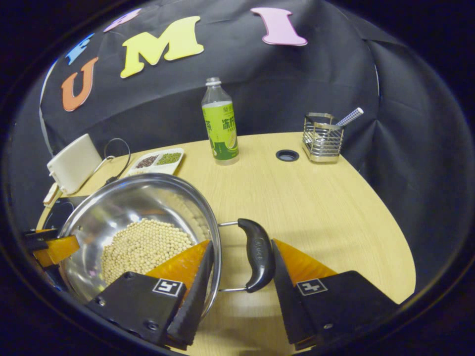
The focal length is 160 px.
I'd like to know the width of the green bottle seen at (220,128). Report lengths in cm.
5.9 cm.
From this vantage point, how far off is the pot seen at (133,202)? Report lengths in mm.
231 mm.
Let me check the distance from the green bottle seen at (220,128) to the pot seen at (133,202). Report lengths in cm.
22.7 cm.
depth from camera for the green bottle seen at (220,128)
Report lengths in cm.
29.7 cm.
